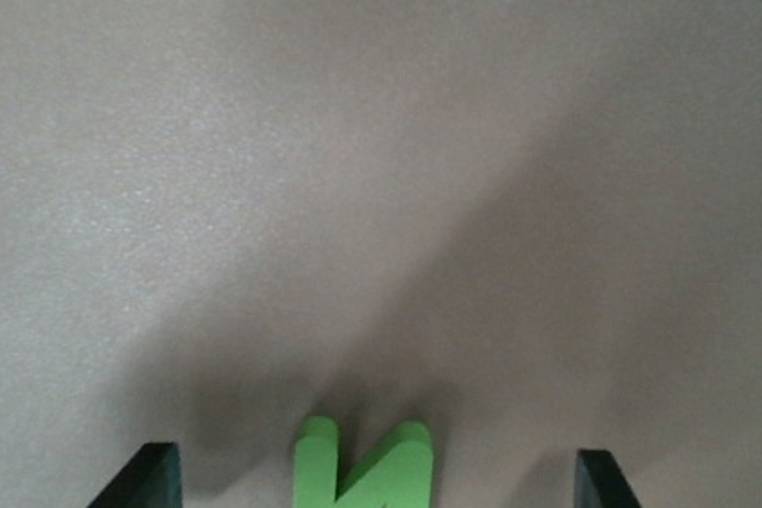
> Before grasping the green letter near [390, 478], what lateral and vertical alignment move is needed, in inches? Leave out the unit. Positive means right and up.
+0.1, +0.3
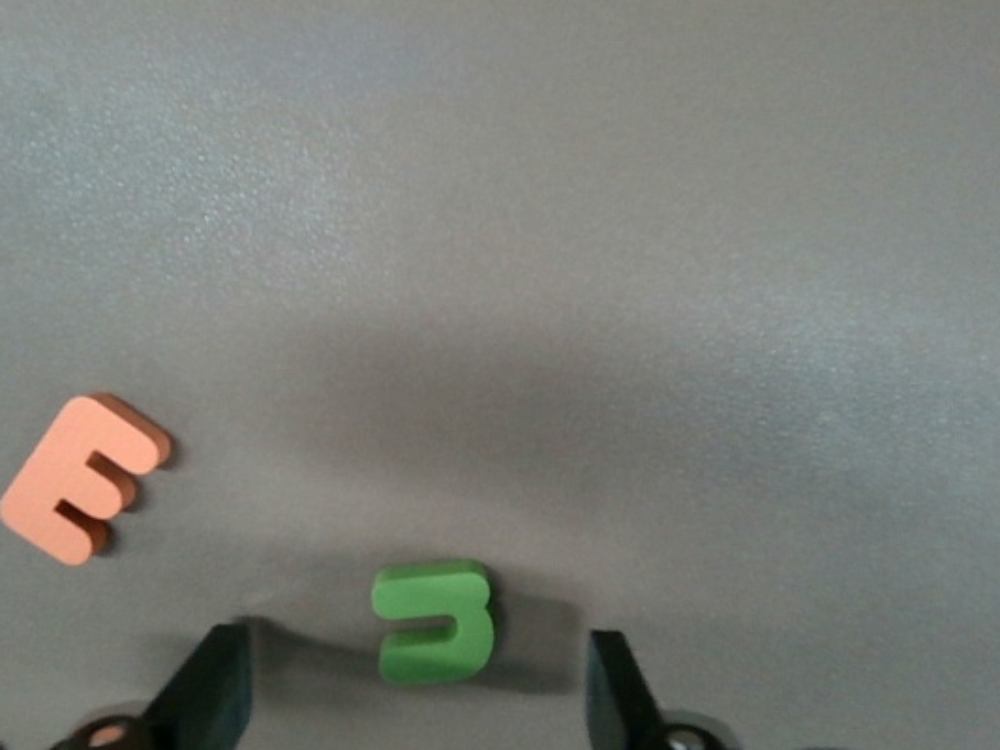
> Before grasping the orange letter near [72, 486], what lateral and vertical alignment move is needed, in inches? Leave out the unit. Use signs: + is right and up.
-2.6, +1.9
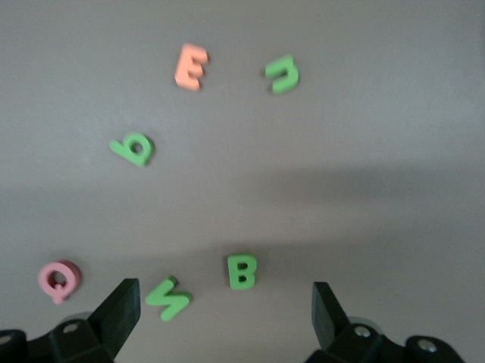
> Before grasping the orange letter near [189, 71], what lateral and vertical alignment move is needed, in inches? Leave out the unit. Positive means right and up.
-1.4, +5.8
